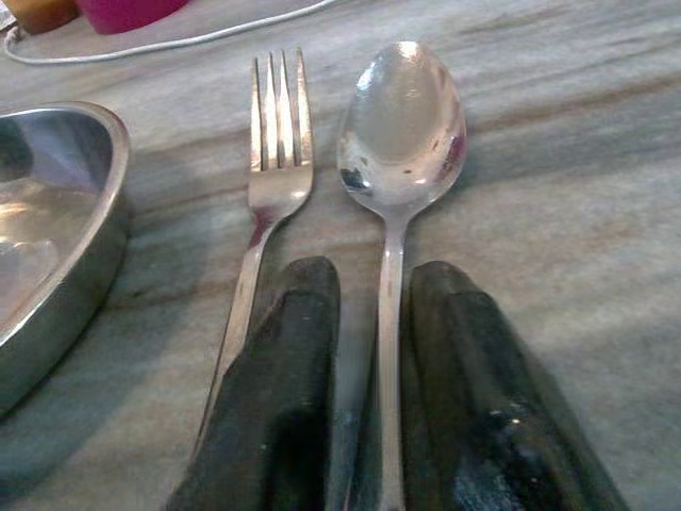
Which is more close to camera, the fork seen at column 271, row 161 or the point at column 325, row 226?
the point at column 325, row 226

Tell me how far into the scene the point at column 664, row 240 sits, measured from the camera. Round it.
9 cm

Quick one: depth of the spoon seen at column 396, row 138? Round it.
13 cm

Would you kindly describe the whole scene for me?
A metal fork and a metal spoon lie side by side on a grey, streaked surface, with the two dark gripper fingers reaching in from the bottom edge. Part of a shiny metal dish is visible on the left. At the top left there are a pink object, an orange-brown object and a pale cord.

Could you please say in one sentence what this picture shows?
The picture shows a gripper's two fingers close to a fork and a spoon on a streaked grey surface, with part of a metal dish to the left.

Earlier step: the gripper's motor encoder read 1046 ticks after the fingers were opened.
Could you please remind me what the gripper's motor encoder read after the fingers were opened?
The motor encoder read 1046 ticks.

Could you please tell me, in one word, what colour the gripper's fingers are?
Black

